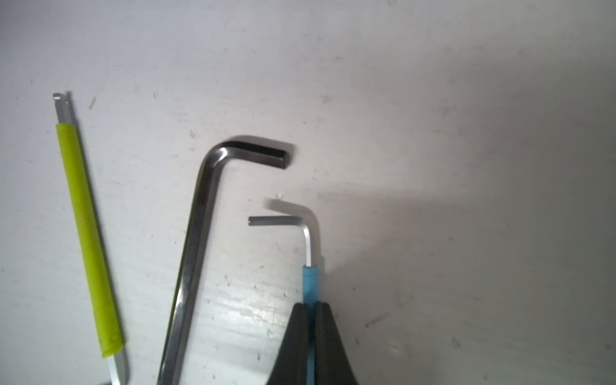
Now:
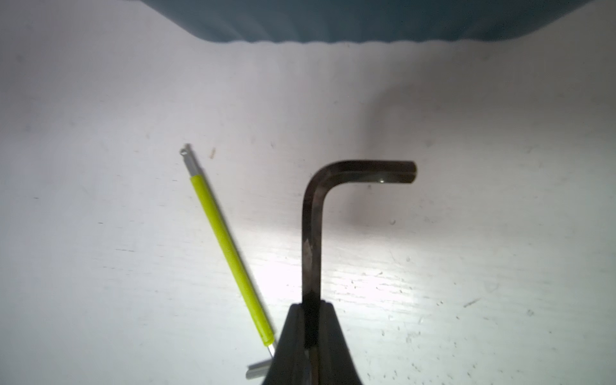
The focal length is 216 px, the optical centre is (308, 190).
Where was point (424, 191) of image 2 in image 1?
[319, 158]
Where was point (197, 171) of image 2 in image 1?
[72, 122]
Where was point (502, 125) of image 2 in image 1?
[410, 83]
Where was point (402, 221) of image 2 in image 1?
[291, 197]
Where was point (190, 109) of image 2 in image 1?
[77, 53]
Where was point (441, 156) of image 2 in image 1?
[339, 116]
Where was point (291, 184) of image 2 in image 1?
[169, 143]
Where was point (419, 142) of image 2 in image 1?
[314, 99]
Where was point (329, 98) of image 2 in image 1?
[220, 45]
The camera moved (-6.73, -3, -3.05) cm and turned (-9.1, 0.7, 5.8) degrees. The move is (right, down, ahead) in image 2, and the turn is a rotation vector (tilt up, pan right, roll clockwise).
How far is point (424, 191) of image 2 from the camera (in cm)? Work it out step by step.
Same point in image 1: (319, 158)
Lens distortion: small
Without the rotation = (319, 158) rotated by (9.1, -0.7, -5.8) degrees = (312, 121)
Shift in x = 312 − 424 = -112 px
Pixels from centre = 312 − 308 = 4 px
Depth = (focal length × move right − pixels from centre × move ahead) / shift = (216 × (-6.73) − 4 × (-3.05)) / (-112) = (-1453.68 − (-12.2)) / (-112) = -1441.48 / (-112) = 12.9 cm
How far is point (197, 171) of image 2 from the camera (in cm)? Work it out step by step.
Same point in image 1: (72, 122)
Lens distortion: small
Without the rotation = (72, 122) rotated by (9.1, -0.7, -5.8) degrees = (44, 108)
Shift in x = 44 − 197 = -153 px
Pixels from centre = 44 − 308 = -264 px
Depth = (focal length × move right − pixels from centre × move ahead) / shift = (216 × (-6.73) − (-264) × (-3.05)) / (-153) = (-1453.68 − 805.2) / (-153) = -2258.88 / (-153) = 14.8 cm
